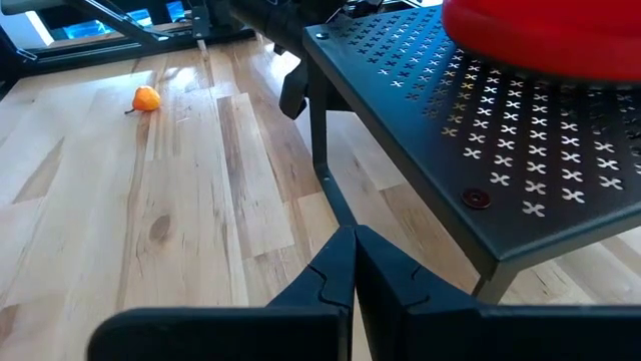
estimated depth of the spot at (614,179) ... 11.2 cm
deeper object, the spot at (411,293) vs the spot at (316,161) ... The spot at (316,161)
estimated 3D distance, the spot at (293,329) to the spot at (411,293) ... 3.4 cm
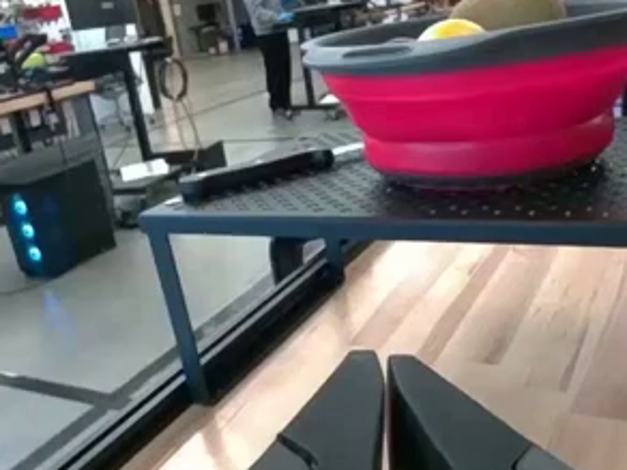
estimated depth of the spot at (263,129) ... 529.2 cm
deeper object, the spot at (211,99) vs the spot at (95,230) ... The spot at (211,99)
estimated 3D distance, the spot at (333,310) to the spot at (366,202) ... 15.5 cm
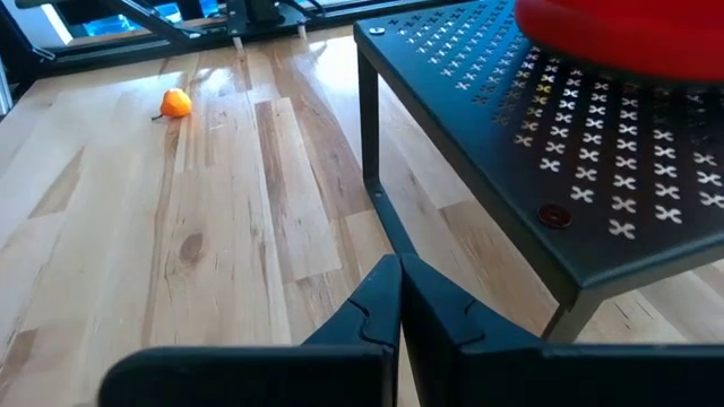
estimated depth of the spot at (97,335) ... 23.8 cm
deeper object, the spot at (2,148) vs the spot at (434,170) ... The spot at (2,148)
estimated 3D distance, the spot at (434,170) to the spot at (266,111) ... 22.3 cm
